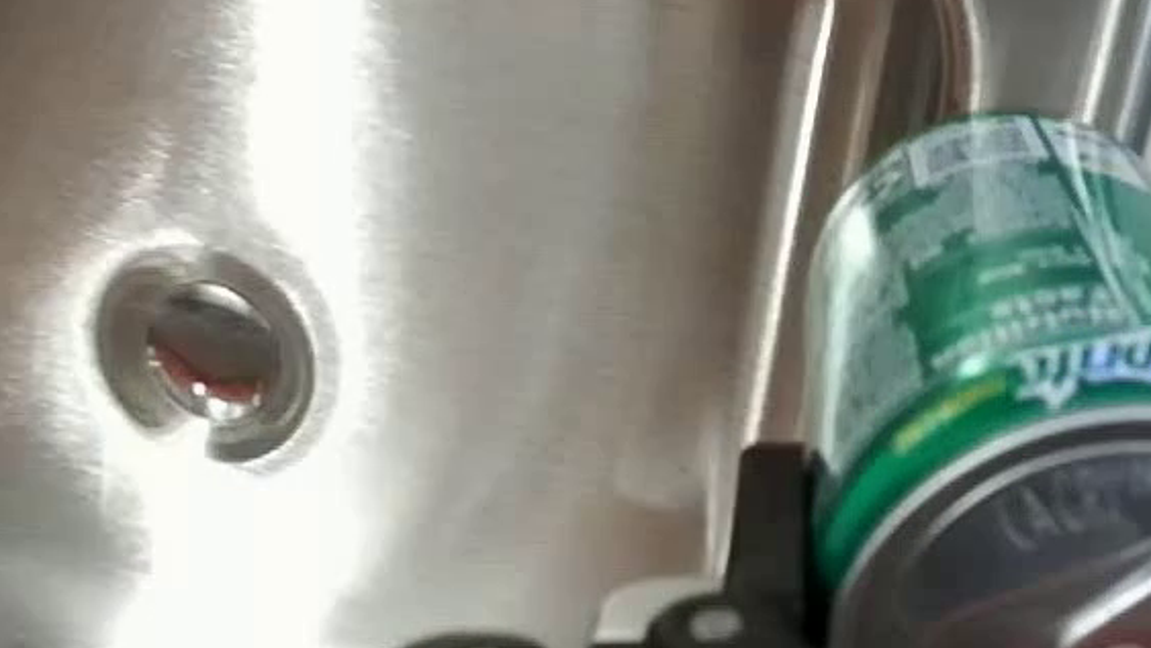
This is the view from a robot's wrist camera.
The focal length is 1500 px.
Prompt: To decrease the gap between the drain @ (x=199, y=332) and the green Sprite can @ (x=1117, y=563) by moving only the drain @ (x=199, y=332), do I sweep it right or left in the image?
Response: Right

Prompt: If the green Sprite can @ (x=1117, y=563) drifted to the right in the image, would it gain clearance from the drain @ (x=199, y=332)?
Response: Yes

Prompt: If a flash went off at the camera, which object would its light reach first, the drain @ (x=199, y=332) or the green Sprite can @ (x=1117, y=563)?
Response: The green Sprite can

